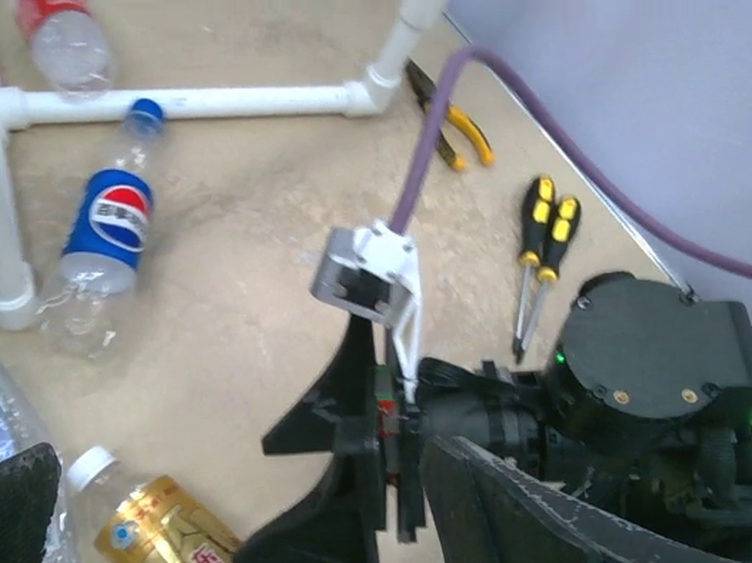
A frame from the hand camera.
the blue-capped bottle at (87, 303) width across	5.4 cm.
